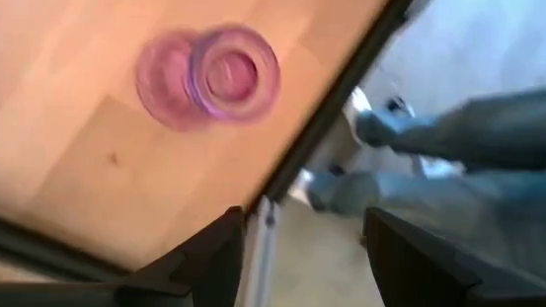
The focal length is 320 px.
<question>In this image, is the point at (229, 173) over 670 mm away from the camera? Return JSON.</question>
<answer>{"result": false}</answer>
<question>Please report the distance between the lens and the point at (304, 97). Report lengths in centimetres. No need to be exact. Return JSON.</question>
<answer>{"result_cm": 28}</answer>
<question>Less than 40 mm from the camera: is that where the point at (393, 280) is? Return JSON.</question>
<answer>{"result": false}</answer>
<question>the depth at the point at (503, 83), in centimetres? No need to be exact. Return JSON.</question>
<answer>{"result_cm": 167}</answer>
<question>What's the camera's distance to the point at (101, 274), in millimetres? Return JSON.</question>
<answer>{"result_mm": 225}</answer>
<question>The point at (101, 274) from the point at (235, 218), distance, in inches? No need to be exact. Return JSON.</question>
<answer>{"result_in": 7}</answer>
